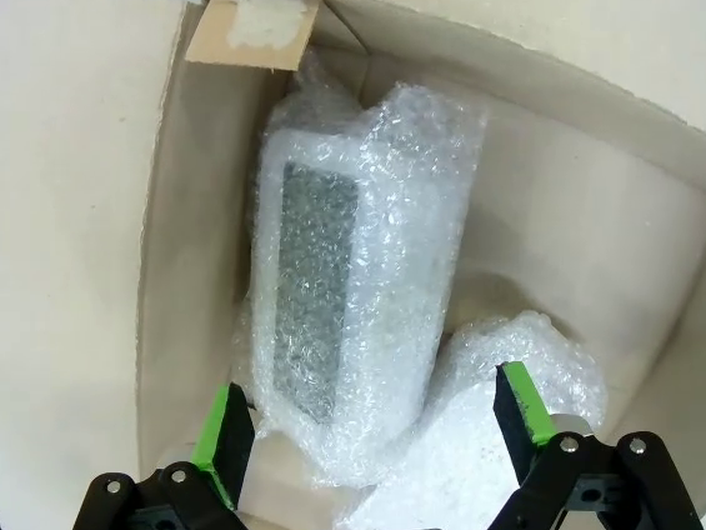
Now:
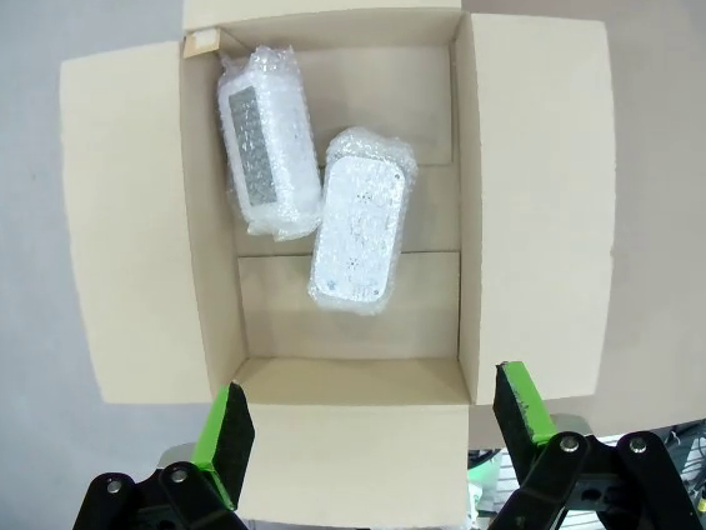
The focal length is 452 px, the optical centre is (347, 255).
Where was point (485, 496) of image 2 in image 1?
out of view
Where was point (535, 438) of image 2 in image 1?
on the gripper
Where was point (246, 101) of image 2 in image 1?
[328, 203]
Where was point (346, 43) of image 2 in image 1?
[579, 124]
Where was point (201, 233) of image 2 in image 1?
[169, 410]
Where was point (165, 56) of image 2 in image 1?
[141, 37]
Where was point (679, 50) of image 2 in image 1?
out of view
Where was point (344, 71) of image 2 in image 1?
[541, 169]
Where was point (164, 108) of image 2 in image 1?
[113, 178]
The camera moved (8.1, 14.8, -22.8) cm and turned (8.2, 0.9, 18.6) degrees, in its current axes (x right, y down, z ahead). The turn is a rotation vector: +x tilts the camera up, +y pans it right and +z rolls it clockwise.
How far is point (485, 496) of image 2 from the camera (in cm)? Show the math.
Match in image 1: out of view, so can't triangulate
Estimated depth ≈ 69.1 cm
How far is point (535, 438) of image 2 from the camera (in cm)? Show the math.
Match in image 1: it moves with the camera, so can't triangulate
Estimated depth ≈ 9.6 cm
